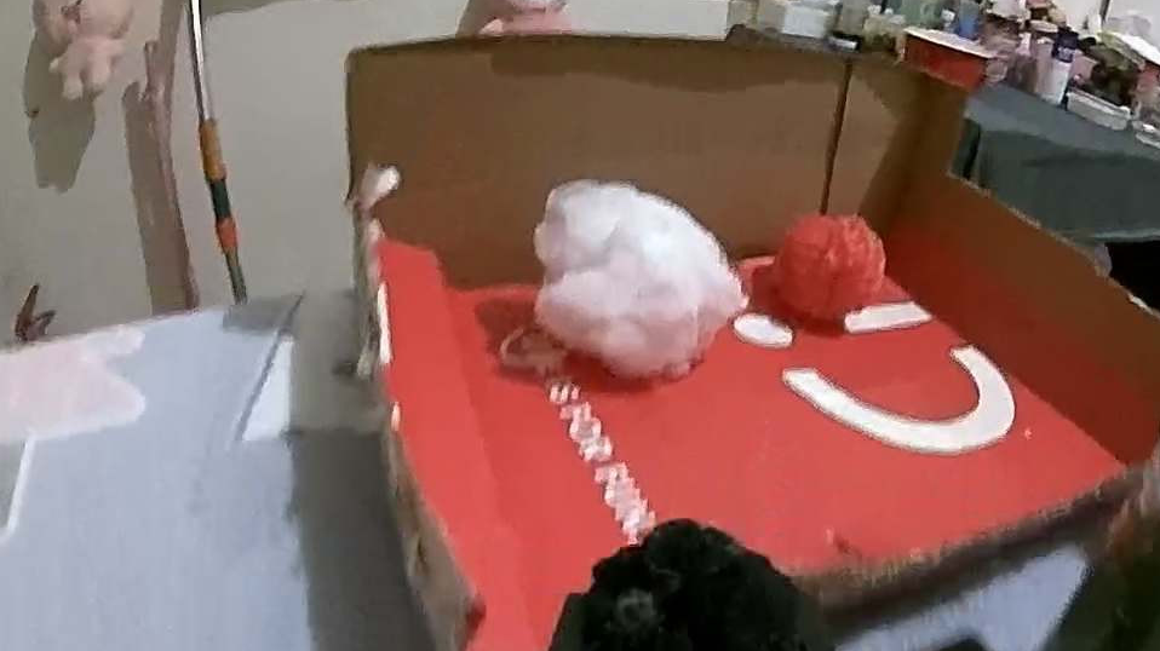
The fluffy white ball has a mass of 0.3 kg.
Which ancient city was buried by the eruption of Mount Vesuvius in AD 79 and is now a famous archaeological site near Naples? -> The city was Pompeii.
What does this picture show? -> It shows a close view into an open cardboard box with a red, white-marked base holding a fluffy white ball and a textured red ball, in a cluttered room.
Give your best guess for how wide the white fluffy ball at (626, 295) is. [metres] Tell me briefly. -> Around 0.094 m across.
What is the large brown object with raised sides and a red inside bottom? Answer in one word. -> Box
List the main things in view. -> A cardboard box with a red base, a white fluffy ball, a red ball, a dark fuzzy object, a pole and a table crowded with small items.
width of the red knitted ball at (828, 266) (metres)? Tell me briefly. -> Close to 0.061 m.
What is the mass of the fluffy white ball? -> The fluffy white ball has a mass of 0.3 kg.
